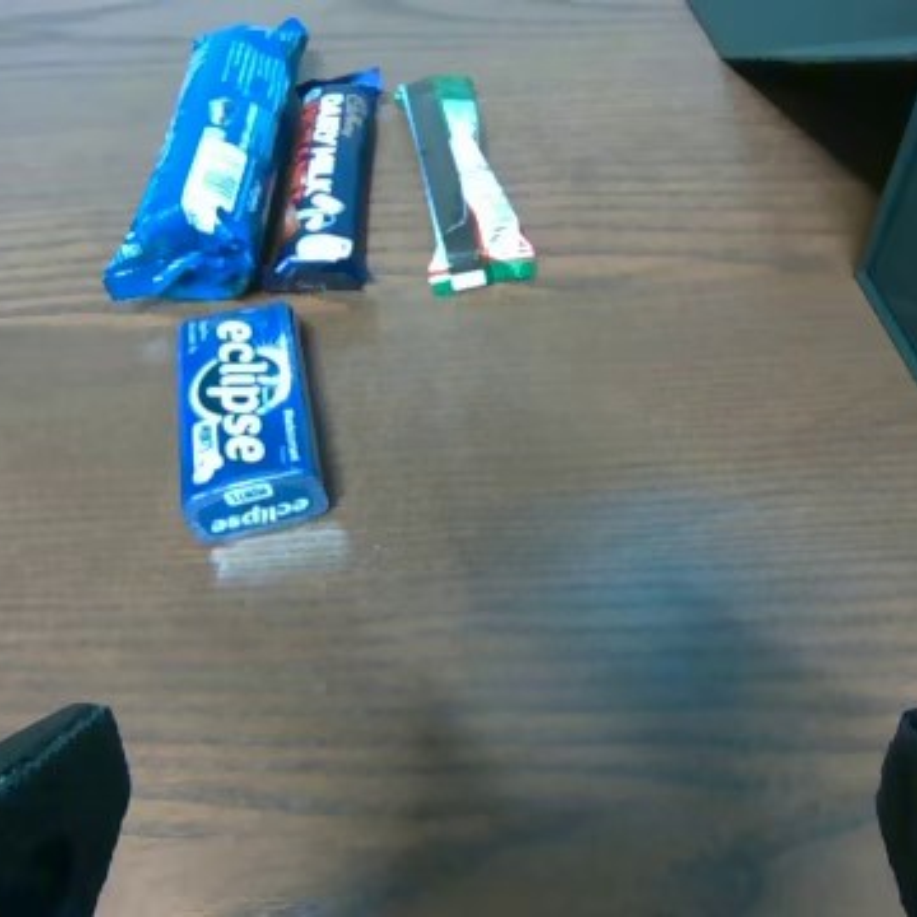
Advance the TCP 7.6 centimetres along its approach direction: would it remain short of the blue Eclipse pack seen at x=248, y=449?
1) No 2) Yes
2) Yes
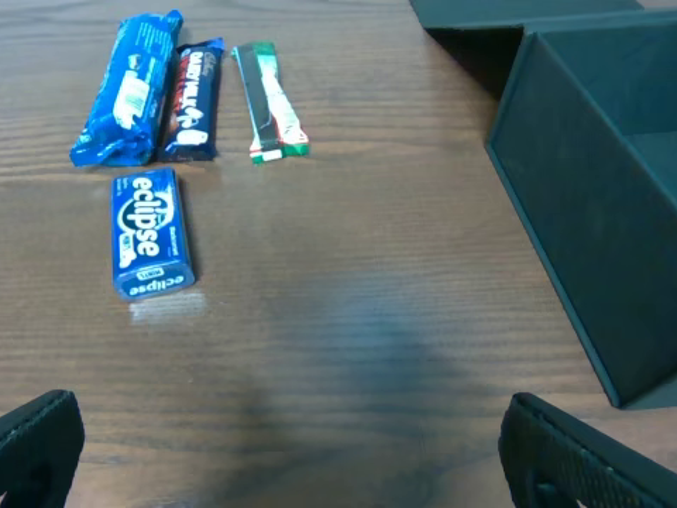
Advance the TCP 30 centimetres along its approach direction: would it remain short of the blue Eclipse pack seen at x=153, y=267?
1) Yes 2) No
2) No
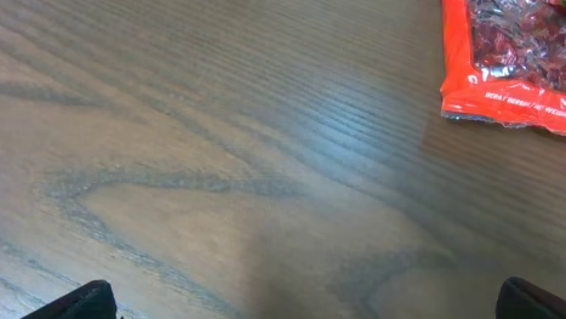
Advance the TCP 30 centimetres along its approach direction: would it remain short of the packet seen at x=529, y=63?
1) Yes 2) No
2) No
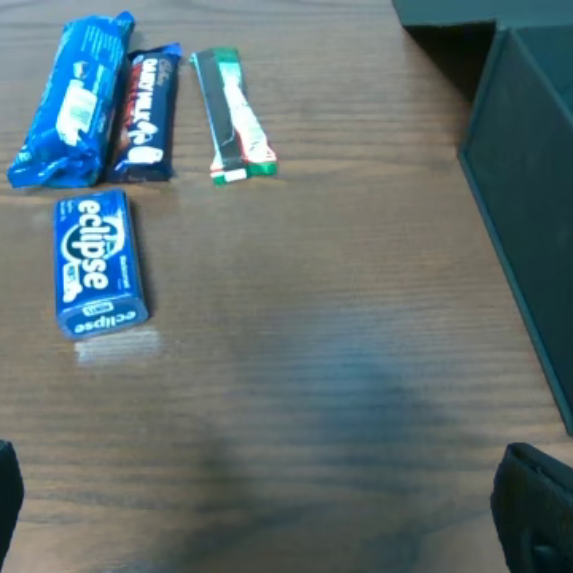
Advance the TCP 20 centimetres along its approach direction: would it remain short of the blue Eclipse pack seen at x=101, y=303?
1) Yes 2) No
2) No
